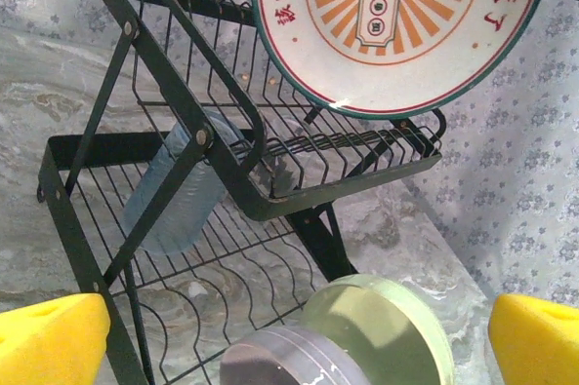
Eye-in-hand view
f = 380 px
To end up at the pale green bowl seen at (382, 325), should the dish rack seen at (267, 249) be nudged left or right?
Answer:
right
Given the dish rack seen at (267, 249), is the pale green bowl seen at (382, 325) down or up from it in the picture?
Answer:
down
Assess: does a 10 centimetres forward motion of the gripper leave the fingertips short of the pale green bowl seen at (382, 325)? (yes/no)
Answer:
yes
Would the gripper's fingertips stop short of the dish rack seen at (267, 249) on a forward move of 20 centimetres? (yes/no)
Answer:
yes
